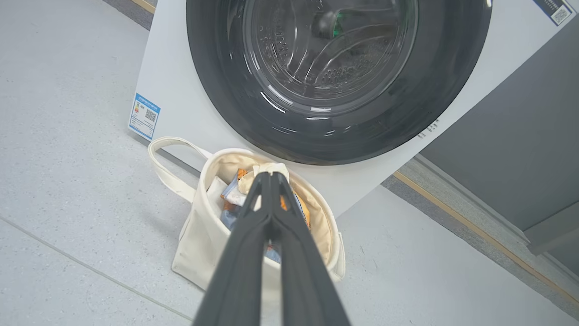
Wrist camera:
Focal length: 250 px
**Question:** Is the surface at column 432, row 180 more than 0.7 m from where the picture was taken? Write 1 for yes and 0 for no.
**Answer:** 1

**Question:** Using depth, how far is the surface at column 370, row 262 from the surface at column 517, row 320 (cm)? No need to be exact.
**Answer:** Approximately 110 cm.

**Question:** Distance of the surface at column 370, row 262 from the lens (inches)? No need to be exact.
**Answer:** Approximately 37 in.

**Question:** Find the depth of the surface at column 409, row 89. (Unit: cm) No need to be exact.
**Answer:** Approximately 47 cm.

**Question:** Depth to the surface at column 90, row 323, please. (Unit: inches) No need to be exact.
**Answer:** Approximately 15 in.

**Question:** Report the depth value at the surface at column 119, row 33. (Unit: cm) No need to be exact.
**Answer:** Approximately 108 cm.

